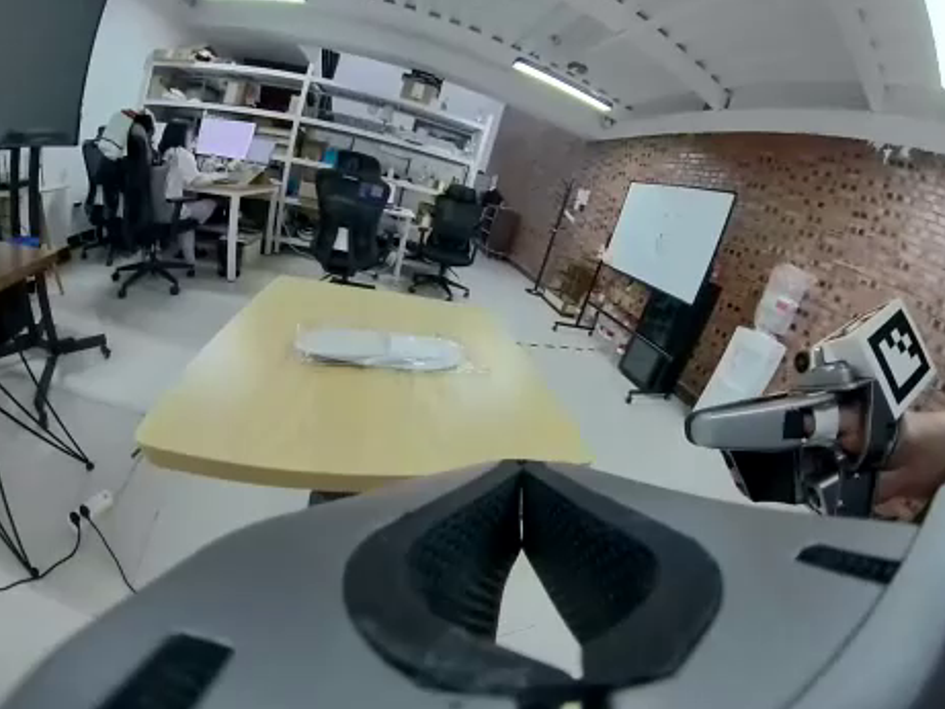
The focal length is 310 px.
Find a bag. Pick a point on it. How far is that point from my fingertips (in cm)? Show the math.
Where the fingertips would meet: pixel (540, 454), depth ≈ 11.0 cm
Bag: pixel (386, 347), depth ≈ 52.2 cm
Ahead = object depth - fingertip depth = 52.2 - 11.0 = 41.2 cm
Right of the fingertips ≈ -24.3 cm
Down from the fingertips ≈ 0.9 cm
Total distance = √(ahead² + right² + down²) = √(41.2² + (-24.3)² + 0.9²) = 47.8 cm
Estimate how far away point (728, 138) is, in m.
2.34
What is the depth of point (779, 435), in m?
0.15
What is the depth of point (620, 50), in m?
2.43
